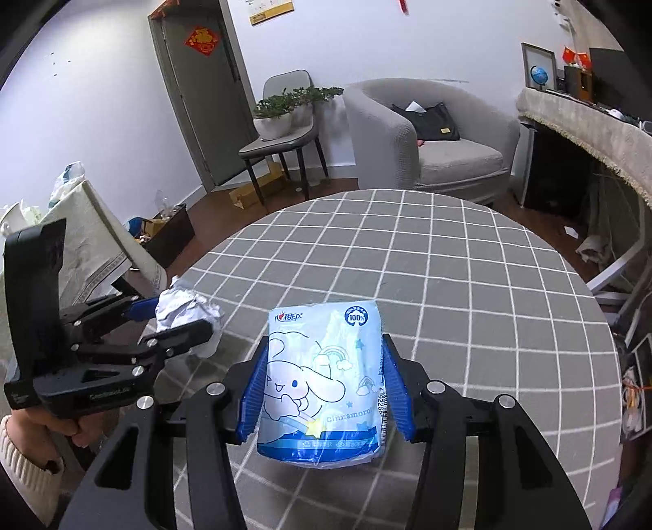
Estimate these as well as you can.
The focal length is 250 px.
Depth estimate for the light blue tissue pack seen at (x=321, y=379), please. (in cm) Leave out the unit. 9.6
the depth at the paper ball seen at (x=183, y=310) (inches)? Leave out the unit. 6.4
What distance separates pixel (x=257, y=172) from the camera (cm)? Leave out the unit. 221.6
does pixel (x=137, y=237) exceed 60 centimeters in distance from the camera Yes.
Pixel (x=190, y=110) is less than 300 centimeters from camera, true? Yes.
